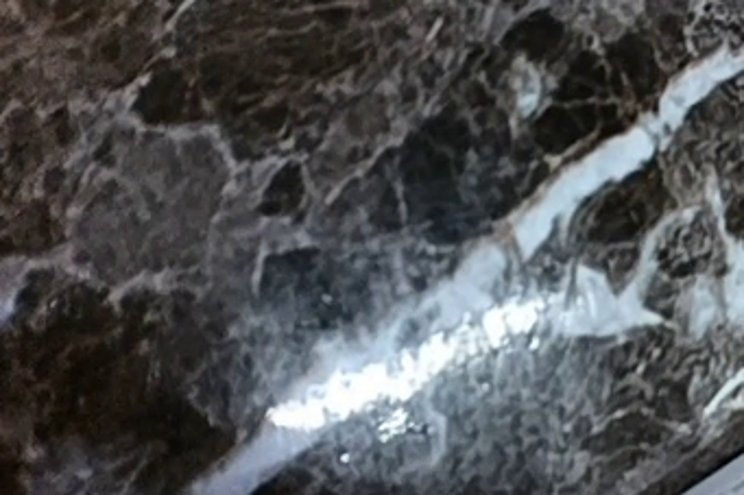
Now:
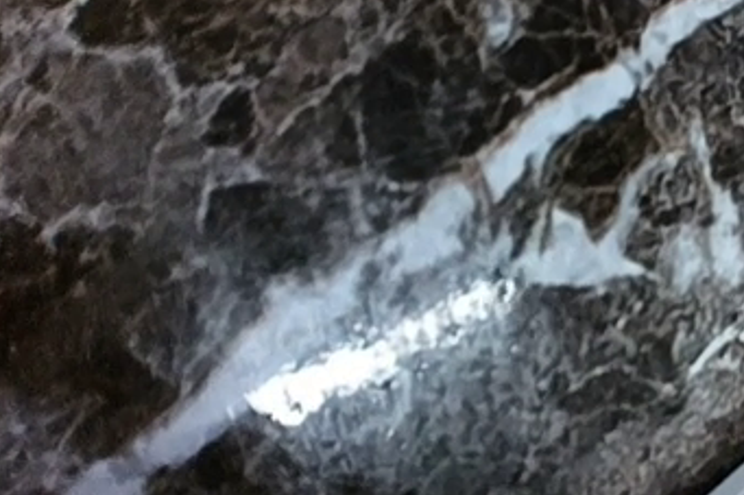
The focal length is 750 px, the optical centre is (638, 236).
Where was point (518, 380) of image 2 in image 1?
[544, 424]
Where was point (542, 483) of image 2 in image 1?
out of view
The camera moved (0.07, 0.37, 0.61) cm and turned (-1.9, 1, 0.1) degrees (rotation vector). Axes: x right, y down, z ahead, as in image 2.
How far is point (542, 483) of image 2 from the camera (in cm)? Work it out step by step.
Match in image 1: out of view, so can't triangulate
Depth by eye ≈ 9.0 cm
